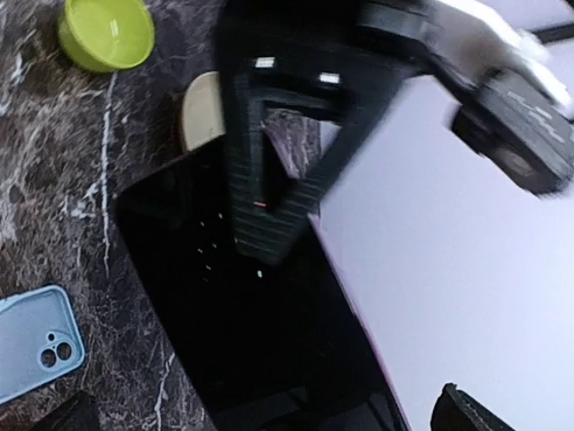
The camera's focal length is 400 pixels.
1. Relative to the camera, is the spot at pixel [79, 354] farther off than the spot at pixel [356, 272]? True or false?
False.
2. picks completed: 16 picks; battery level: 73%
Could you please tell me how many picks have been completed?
16 picks have been completed.
3. From the camera's point of view, is the spot at pixel [233, 125] more than 0.05m away? True or false?
True.
4. The tan disc at pixel [203, 111] to the spot at pixel [384, 162], how far?
0.440m.
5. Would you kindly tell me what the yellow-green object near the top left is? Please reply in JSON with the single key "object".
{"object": "bowl"}
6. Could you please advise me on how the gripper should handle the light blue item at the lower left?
Grip it gently by its opposite edges so that it doesn't bend or slip.
7. How big is the depth gap between the tan disc at pixel [203, 111] and the spot at pixel [89, 347]?
0.202m.
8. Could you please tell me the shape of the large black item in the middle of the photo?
It is a flat rectangle.
